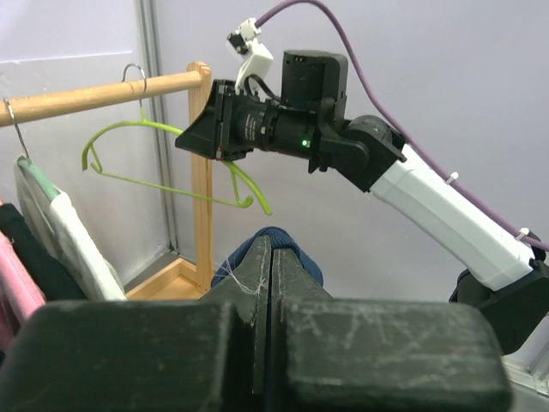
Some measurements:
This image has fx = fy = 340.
distance from camera to point 156,142:
0.924 m.
camera depth of point 122,278:
0.950 m.
point 148,287 camera distance:
0.868 m.
depth to point 169,81:
0.540 m.
distance from camera to point 389,217:
0.756 m.
camera range to point 124,45:
0.759 m.
point 427,173 depth estimate:
0.359 m.
